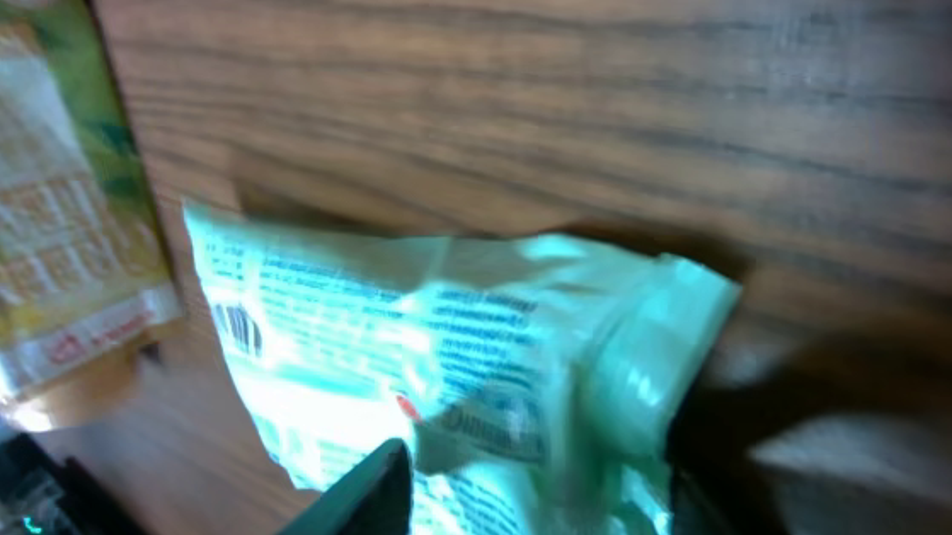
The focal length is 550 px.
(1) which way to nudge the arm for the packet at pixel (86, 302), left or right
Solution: Left
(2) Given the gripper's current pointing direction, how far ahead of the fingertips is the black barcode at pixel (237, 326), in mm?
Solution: 43 millimeters
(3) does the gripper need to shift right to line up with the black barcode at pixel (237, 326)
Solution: Nope
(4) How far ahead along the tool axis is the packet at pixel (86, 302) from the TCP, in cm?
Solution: 7.7 centimeters
